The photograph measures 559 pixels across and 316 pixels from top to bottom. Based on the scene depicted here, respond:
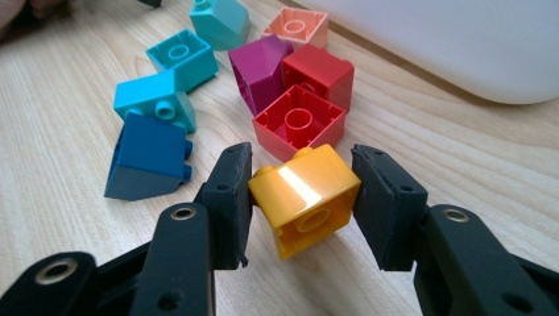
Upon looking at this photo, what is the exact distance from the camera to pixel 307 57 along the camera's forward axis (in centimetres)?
14.4

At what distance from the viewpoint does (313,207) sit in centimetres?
8.4

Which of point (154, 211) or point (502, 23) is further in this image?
point (154, 211)

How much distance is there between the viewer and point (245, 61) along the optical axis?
0.147m

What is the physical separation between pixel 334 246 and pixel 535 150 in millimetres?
106

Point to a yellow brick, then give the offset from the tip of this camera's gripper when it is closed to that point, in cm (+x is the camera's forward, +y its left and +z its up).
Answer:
(310, 198), offset (-2.7, -0.1, -0.5)

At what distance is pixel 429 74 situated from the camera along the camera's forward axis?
0.169 metres

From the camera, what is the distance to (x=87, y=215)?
0.145m

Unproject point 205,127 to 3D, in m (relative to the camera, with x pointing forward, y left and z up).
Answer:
(0.168, 0.043, 0.018)

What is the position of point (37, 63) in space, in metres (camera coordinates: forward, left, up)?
(0.233, 0.198, 0.077)

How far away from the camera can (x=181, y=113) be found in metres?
0.153

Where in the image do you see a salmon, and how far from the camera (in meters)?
(295,26), 0.180 meters

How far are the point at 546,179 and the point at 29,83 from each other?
0.329m

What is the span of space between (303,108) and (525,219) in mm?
103

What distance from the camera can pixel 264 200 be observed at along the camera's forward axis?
0.087 metres

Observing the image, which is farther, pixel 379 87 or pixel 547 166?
pixel 379 87

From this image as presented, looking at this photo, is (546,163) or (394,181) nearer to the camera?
(394,181)

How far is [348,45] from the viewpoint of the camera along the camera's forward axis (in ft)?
0.635

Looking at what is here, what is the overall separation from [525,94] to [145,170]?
17.7 centimetres
